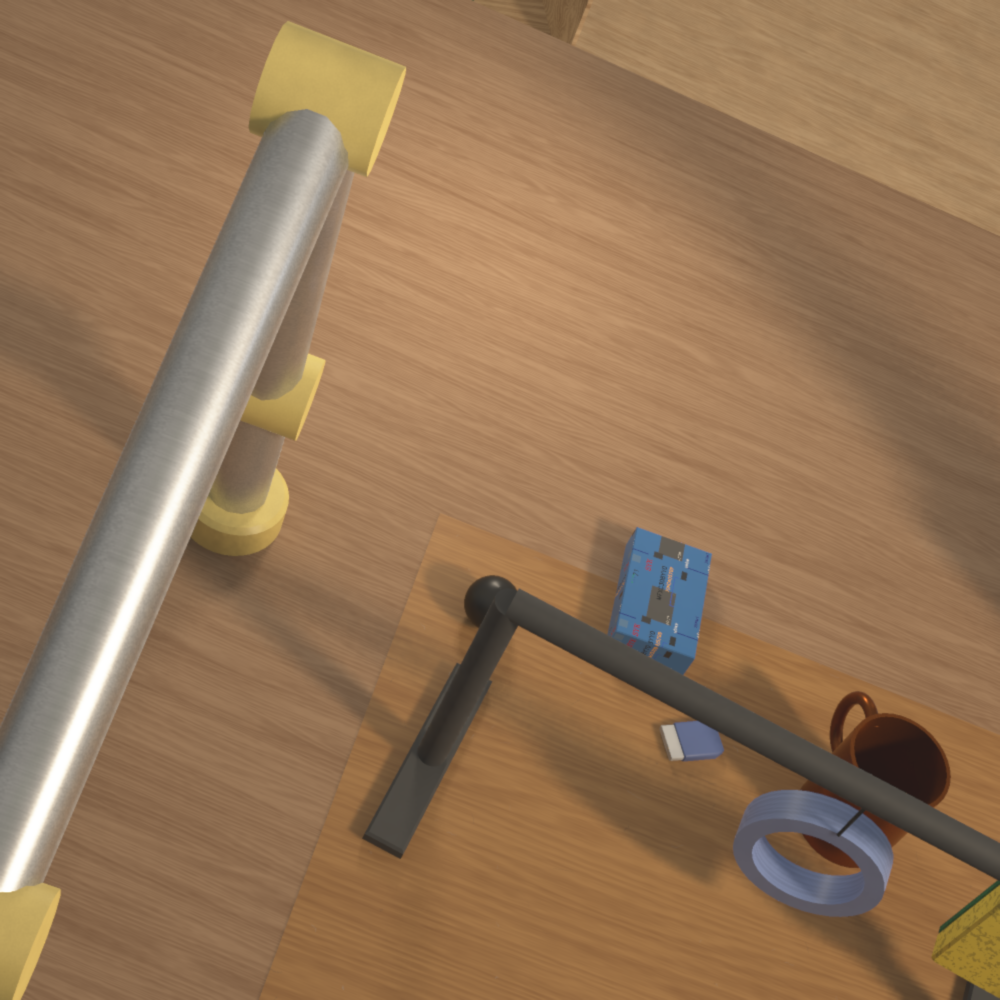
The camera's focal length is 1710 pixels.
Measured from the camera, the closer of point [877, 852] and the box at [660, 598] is point [877, 852].
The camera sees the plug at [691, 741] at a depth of 4.2 feet.
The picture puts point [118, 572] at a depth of 2.6 feet.
